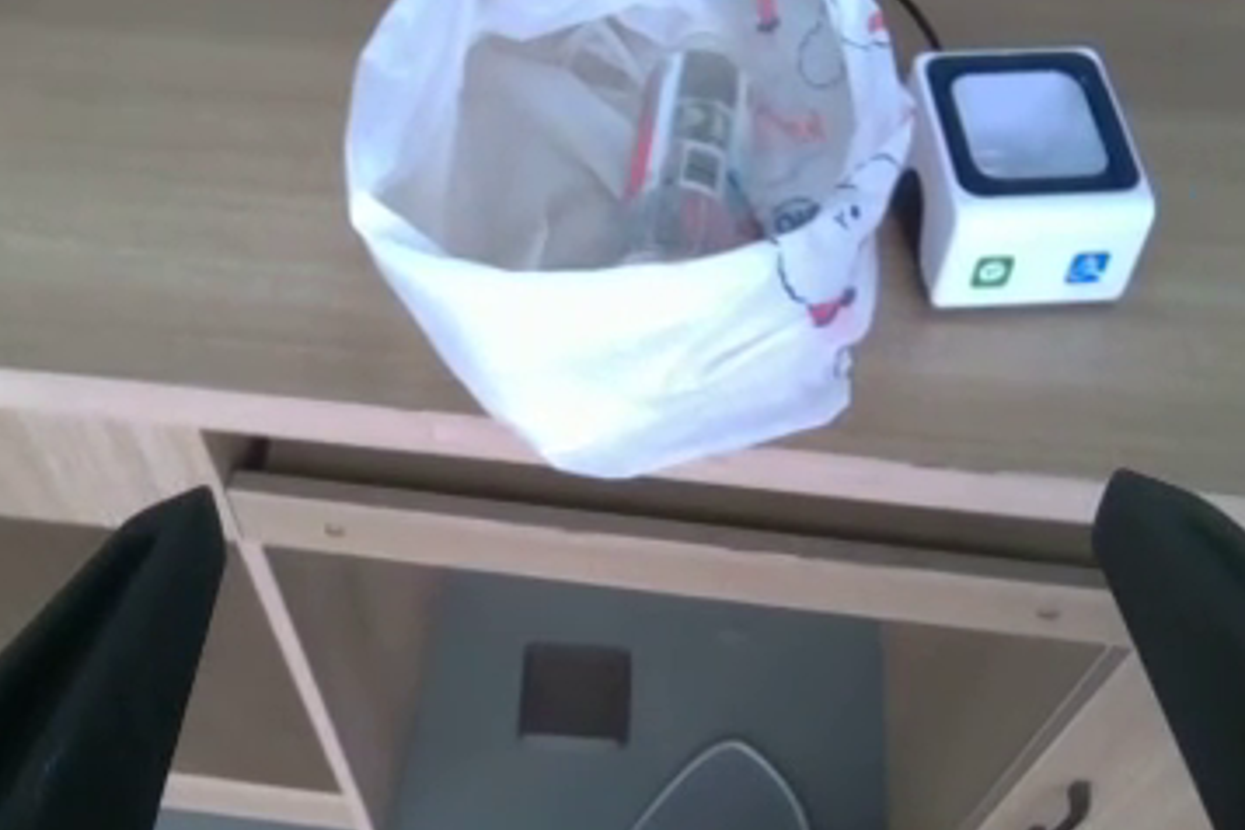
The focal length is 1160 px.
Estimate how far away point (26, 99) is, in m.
0.596
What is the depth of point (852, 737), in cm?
111.4
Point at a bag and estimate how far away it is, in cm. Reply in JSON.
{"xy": [619, 204], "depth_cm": 51.9}
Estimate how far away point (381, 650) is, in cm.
95.3
